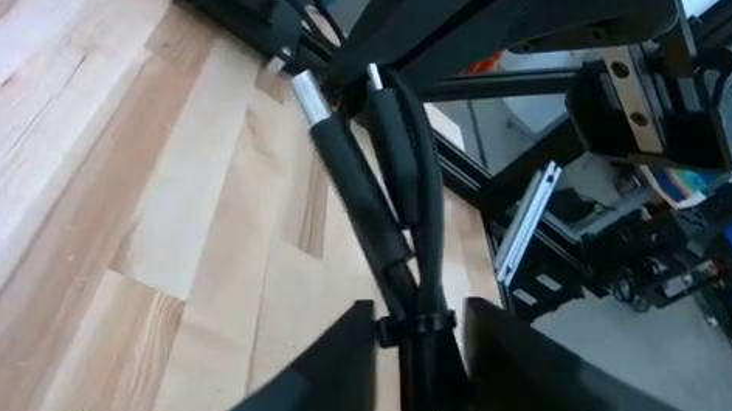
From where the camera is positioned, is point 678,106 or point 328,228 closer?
point 678,106

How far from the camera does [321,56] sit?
0.54m

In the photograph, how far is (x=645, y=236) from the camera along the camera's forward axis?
680 millimetres

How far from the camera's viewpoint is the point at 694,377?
3769mm

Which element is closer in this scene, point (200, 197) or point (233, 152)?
point (200, 197)

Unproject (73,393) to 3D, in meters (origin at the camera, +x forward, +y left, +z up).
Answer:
(0.210, 0.125, -0.080)

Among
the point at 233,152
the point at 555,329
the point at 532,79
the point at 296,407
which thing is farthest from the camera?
the point at 555,329

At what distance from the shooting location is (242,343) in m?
0.28

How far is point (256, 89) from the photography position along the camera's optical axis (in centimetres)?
45.3

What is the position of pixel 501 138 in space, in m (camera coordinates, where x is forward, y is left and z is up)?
(3.957, -1.064, 0.518)

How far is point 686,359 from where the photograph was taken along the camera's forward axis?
12.753 feet

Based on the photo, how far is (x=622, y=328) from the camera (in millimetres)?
3329

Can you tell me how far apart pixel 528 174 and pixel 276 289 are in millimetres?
383

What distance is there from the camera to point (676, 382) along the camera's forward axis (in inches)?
134.68

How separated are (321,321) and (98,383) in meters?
0.15

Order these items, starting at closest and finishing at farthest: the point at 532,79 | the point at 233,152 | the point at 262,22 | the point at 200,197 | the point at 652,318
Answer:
the point at 200,197
the point at 233,152
the point at 262,22
the point at 532,79
the point at 652,318

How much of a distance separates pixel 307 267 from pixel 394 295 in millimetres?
266

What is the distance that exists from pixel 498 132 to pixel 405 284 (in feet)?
13.52

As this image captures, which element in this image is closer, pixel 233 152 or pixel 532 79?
pixel 233 152

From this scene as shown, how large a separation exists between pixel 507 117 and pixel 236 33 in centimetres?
424.5

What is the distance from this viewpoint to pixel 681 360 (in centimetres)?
382.4

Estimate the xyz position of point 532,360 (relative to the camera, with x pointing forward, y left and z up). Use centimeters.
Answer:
(7.3, -2.5, -2.3)
